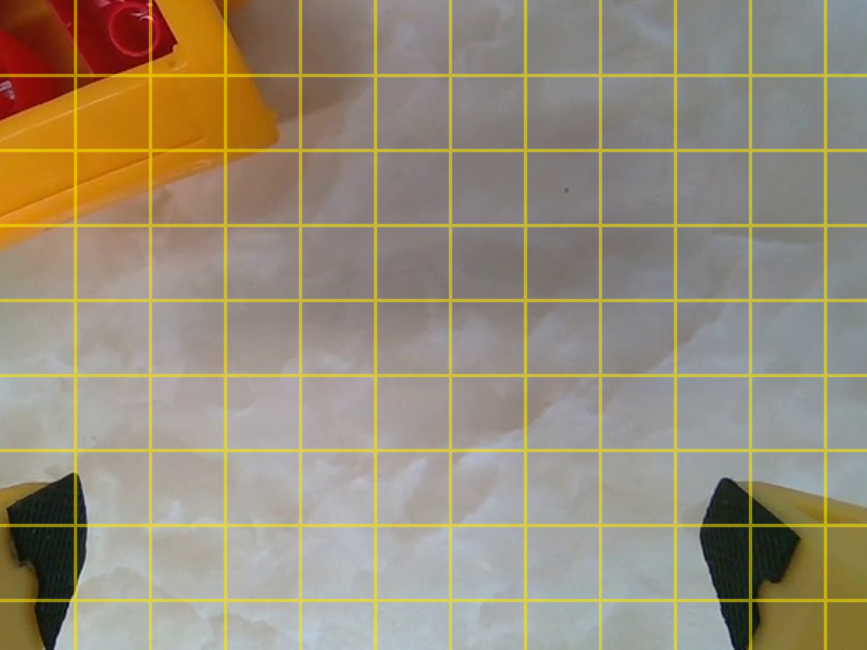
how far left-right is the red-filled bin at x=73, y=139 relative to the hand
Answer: Left 0.073m.
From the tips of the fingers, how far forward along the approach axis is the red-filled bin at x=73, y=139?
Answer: 0.079m.
